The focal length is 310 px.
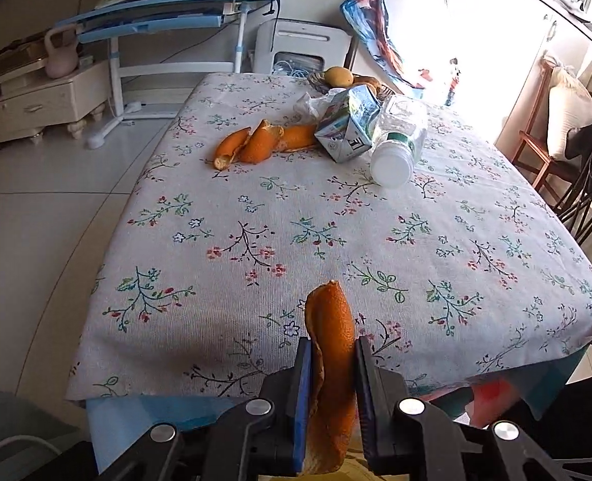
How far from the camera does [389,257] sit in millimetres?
219

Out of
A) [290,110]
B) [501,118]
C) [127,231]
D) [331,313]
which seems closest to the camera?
[331,313]

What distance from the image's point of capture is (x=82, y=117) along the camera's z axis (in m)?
1.088

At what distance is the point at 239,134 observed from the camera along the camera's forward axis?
29.3cm

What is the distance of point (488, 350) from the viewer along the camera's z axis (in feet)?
0.601

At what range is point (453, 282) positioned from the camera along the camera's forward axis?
207 millimetres

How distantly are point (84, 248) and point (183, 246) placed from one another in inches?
28.69

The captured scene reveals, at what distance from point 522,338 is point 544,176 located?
124.4 cm

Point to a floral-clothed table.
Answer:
(381, 242)

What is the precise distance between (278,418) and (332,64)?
126.0 centimetres

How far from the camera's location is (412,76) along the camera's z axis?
1045 millimetres

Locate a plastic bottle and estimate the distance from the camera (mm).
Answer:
(396,140), 271 mm

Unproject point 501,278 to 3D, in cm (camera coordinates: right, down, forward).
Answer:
(16.8, 2.9, 21.6)

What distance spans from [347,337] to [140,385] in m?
0.133

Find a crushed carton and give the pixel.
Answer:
(348, 122)

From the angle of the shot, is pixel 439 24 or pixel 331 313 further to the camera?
pixel 439 24

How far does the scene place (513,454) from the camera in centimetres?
4.4

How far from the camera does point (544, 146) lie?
1.061m

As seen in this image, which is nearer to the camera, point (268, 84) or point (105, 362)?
point (105, 362)

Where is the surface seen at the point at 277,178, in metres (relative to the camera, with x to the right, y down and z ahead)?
(-0.017, -0.054, 0.272)
